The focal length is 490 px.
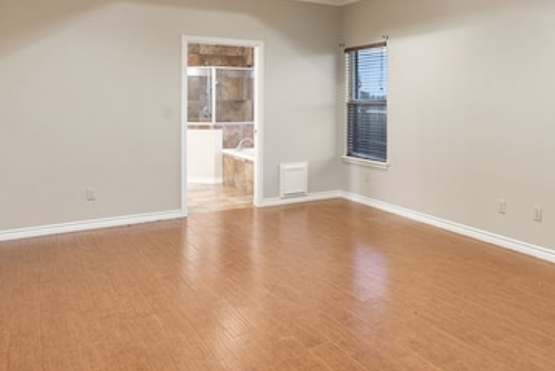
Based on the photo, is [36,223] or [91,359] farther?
[36,223]

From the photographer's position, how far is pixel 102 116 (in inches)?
210

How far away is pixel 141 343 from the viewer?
9.62ft

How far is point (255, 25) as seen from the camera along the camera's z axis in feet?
19.7

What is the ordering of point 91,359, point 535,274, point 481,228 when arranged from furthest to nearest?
point 481,228
point 535,274
point 91,359

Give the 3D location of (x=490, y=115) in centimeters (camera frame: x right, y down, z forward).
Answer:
(205, -67, 447)

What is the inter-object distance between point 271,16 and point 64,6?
237 cm

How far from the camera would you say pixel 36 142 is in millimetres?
5086

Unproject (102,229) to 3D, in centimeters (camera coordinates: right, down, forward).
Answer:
(-181, 43, 541)

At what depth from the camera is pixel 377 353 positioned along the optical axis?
2706 mm

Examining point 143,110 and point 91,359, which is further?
point 143,110

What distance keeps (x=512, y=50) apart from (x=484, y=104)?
1.90ft

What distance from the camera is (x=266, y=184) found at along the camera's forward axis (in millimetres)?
6398

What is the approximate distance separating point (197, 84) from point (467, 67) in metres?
5.51

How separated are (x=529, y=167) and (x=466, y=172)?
0.74 m

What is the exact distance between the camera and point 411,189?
557 centimetres

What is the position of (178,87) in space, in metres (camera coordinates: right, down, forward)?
(-1.12, -1.14, 5.65)

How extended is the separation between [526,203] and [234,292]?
265 centimetres

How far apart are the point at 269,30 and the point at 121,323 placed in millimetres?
4132

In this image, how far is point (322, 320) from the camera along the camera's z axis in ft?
10.2

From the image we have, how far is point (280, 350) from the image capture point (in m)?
2.78

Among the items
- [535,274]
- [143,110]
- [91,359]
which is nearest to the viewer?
[91,359]
